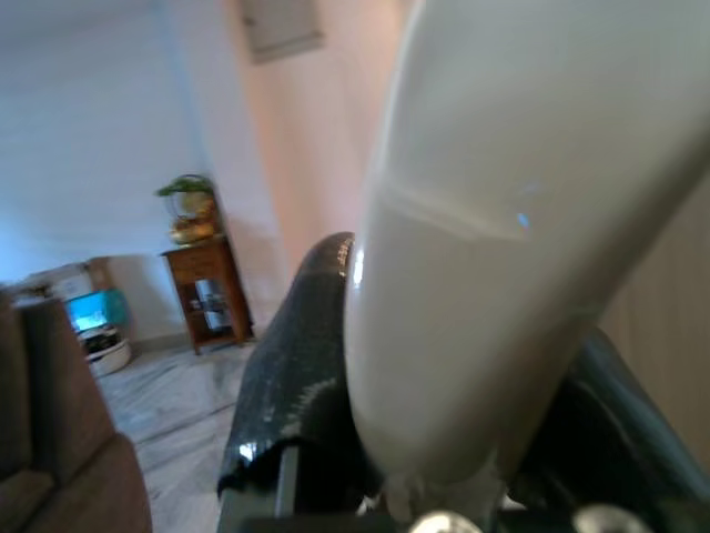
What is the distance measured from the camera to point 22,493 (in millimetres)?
833

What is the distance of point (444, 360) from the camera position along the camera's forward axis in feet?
0.202

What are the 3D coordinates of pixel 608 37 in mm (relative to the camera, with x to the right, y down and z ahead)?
(28, -25, 50)

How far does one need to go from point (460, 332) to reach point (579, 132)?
0.028 metres

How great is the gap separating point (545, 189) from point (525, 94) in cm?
1.1

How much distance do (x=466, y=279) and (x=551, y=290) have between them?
0.010 meters

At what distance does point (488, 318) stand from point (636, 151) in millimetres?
26

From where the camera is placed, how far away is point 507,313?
58mm

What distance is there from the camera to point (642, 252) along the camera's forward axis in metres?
0.058

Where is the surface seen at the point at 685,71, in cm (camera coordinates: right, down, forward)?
(3.5, -2.0, 4.8)

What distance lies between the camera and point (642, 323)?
85.8cm

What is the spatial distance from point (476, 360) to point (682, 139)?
0.114 ft

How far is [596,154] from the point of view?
0.169 feet

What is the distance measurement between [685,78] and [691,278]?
3.229 feet

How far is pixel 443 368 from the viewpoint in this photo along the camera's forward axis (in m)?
0.062

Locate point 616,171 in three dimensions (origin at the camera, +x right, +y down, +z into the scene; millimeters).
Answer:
(30, -10, 51)

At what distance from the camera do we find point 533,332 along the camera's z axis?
58mm

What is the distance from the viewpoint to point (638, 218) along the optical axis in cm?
5.3
